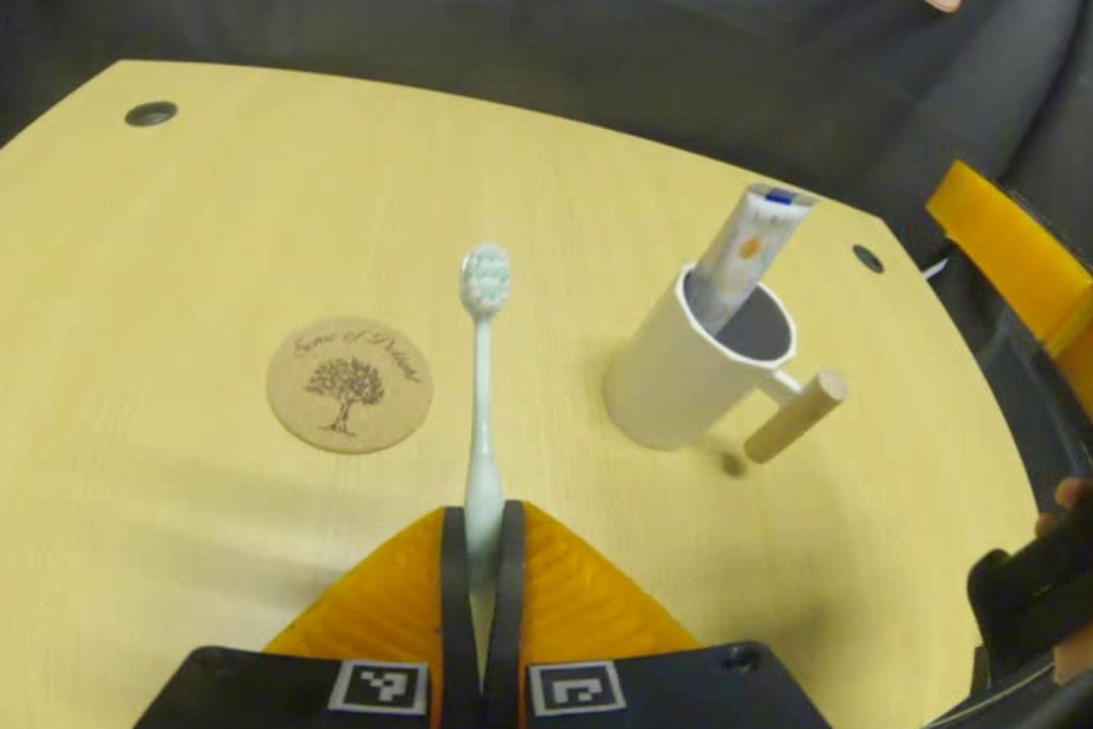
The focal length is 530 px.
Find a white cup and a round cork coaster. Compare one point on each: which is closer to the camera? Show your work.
White cup: pixel (679, 374), depth ≈ 29.8 cm
Round cork coaster: pixel (344, 371), depth ≈ 33.7 cm
Compare the depths: 29.8 < 33.7
Closer: white cup
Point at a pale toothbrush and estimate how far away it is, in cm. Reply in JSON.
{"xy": [486, 270], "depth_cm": 15.1}
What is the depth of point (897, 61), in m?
0.658
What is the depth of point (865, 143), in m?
0.789
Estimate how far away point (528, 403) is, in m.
0.357
